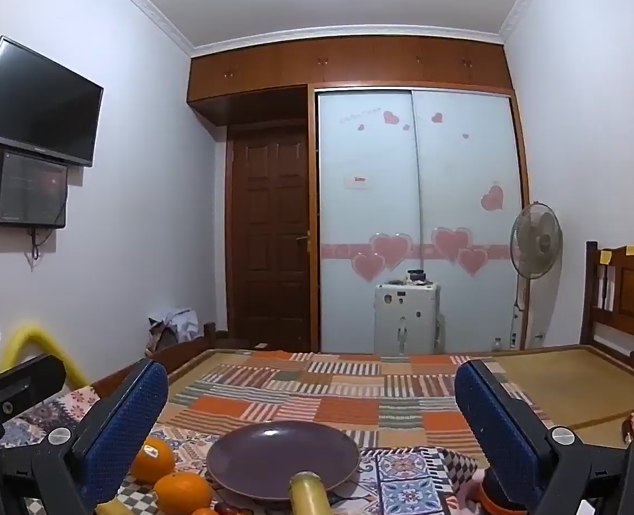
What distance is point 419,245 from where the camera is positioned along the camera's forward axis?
7.359ft

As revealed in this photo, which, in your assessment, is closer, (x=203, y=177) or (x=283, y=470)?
(x=283, y=470)

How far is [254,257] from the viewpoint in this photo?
3058 mm

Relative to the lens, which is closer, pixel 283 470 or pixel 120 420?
pixel 120 420

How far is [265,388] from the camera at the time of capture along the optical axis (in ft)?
3.668

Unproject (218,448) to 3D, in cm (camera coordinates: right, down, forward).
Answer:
(-13.4, 25.8, 39.7)

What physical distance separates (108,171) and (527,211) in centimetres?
234.8

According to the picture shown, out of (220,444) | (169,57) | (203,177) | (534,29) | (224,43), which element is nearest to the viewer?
(220,444)

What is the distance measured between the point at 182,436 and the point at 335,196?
2.040 metres

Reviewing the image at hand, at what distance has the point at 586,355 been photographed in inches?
45.59

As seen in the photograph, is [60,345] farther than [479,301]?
No

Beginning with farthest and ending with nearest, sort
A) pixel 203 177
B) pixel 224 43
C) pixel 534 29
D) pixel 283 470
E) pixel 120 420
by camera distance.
pixel 203 177 → pixel 224 43 → pixel 534 29 → pixel 283 470 → pixel 120 420

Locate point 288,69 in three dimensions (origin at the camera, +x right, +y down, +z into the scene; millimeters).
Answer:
(-210, -1448, 2325)

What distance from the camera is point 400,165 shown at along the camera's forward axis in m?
2.260

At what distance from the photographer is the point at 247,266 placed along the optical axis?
10.076 ft

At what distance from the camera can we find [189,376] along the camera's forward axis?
118.5cm

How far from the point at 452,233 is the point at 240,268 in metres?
1.868

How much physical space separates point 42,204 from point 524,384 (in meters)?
2.020

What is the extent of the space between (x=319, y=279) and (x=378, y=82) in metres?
1.495

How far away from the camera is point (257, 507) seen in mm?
301

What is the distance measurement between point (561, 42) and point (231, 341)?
3.459 m

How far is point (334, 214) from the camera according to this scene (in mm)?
2346

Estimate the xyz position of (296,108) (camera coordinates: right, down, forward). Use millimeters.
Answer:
(-167, -1278, 2728)
